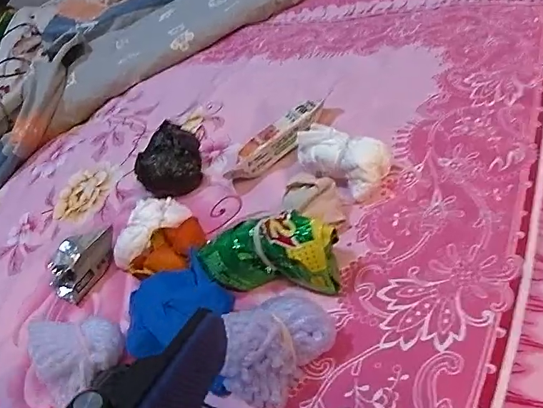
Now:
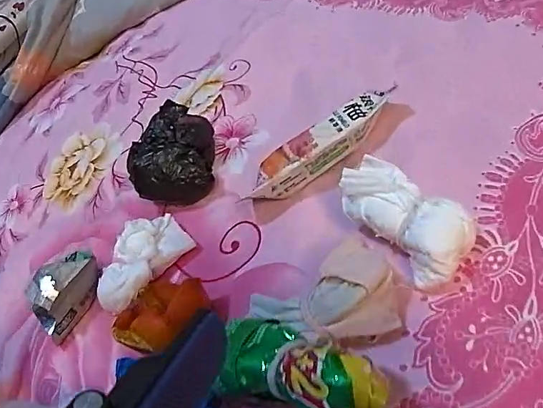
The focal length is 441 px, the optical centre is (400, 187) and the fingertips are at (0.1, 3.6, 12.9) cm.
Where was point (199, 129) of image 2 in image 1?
[190, 140]
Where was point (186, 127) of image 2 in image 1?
[181, 137]
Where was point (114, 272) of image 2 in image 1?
[130, 230]
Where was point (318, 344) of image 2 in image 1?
[287, 211]
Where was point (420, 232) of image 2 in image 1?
[351, 155]
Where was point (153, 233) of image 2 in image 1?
[159, 207]
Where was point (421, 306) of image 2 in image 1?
[359, 211]
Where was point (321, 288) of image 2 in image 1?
[287, 196]
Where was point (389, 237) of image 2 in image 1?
[332, 172]
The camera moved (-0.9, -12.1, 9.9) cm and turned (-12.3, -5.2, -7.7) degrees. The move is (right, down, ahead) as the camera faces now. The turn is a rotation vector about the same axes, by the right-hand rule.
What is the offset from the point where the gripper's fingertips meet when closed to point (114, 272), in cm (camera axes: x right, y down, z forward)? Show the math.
Same point in image 1: (130, 230)
Lens distortion: too large to triangulate
Depth by eye ≈ 24.3 cm
Right of the camera ≈ -18.9 cm
Down from the camera ≈ 5.6 cm
Offset = (right, down, depth) − fingertips = (-18.9, 5.6, 24.3) − (0.1, 3.6, 12.9) = (-19.0, 2.0, 11.4) cm
Between the fingers? no
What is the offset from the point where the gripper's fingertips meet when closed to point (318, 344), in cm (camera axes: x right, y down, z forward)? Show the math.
Same point in image 1: (287, 211)
Lens distortion: small
Without the rotation = (287, 211) rotated by (12.3, 5.2, 7.7) degrees = (332, 104)
Shift in y = 104 − 344 = -240 px
Pixels from centre = 104 − 187 = -83 px
Depth = (focal length × move down − pixels from centre × move ahead) ÷ shift = (441 × (-12.1) − (-83) × 9.9) ÷ (-240) = (-5336.1 − (-821.7)) ÷ (-240) = -4514.4 ÷ (-240) = 18.8 cm
Right of the camera ≈ -3.7 cm
Down from the camera ≈ 7.1 cm
Offset = (right, down, depth) − fingertips = (-3.7, 7.1, 18.8) − (0.1, 3.6, 12.9) = (-3.8, 3.5, 5.9) cm
Between the fingers? no
